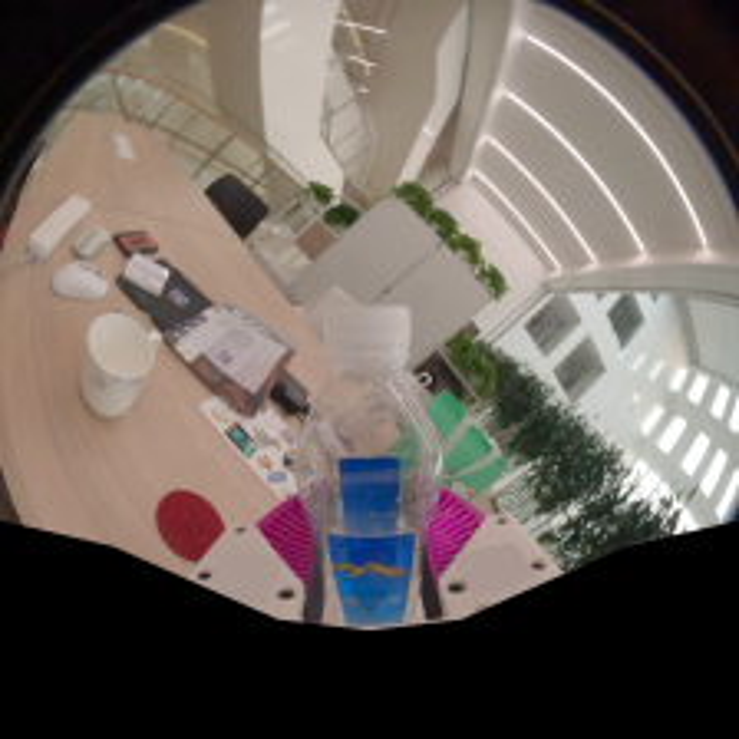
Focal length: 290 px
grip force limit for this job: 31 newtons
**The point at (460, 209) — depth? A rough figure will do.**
~6.26 metres

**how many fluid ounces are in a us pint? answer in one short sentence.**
there are 16 us fluid ounces in a us pint.

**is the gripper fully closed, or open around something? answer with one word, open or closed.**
open

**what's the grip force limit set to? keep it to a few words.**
31 newtons

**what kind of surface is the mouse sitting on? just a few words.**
a light wooden table

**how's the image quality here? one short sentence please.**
it's brightly lit but a bit soft and blurry, with strong fisheye distortion.

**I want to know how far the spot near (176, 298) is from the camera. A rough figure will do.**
~0.46 metres

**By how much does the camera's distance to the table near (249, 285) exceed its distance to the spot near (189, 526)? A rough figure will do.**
~0.57 metres

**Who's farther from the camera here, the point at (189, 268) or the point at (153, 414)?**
The point at (189, 268)

